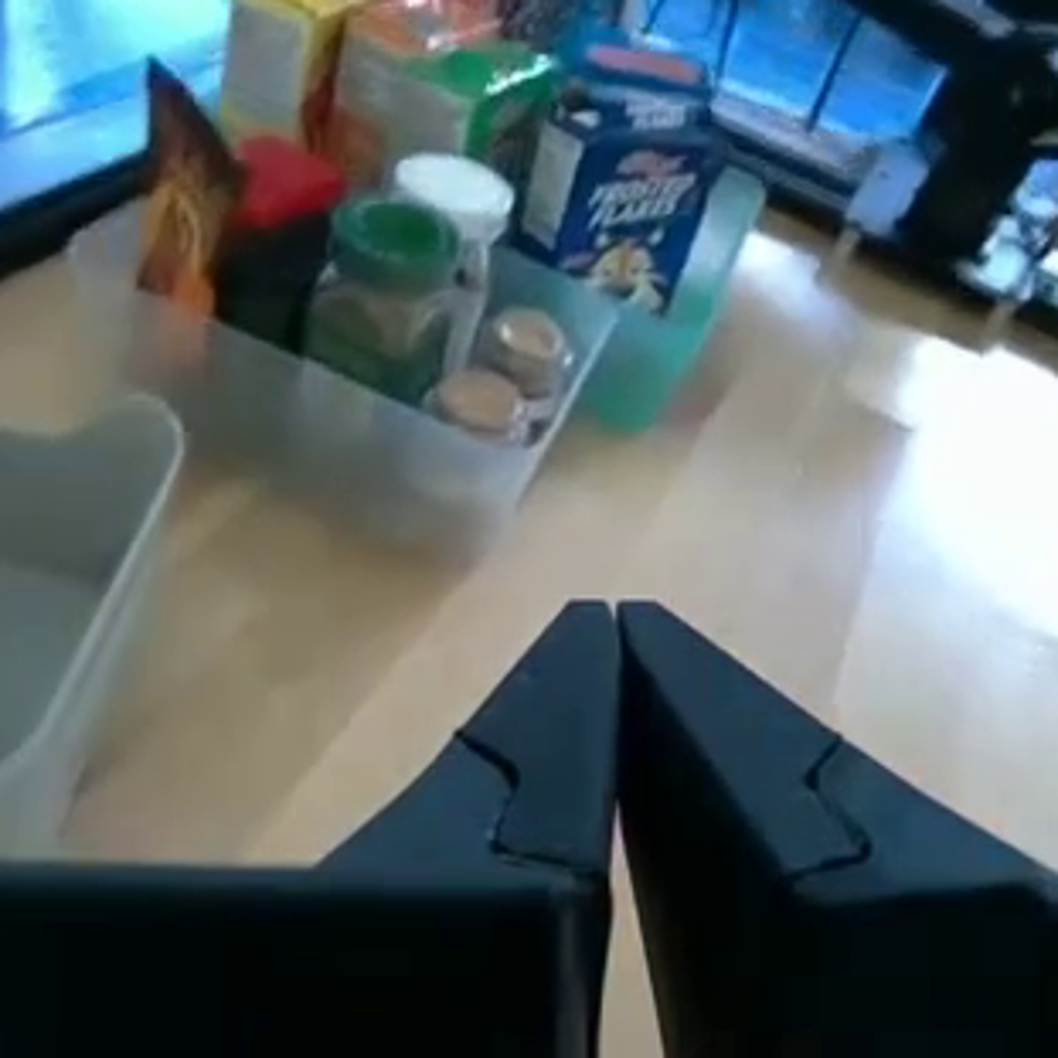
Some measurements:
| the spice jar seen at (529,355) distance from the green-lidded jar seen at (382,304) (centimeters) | 8.3 |
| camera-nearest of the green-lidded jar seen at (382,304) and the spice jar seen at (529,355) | green-lidded jar |
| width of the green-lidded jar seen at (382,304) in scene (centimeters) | 4.4 |
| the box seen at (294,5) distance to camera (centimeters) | 45.9 |
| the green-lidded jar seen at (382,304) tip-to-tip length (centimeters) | 6.3 |
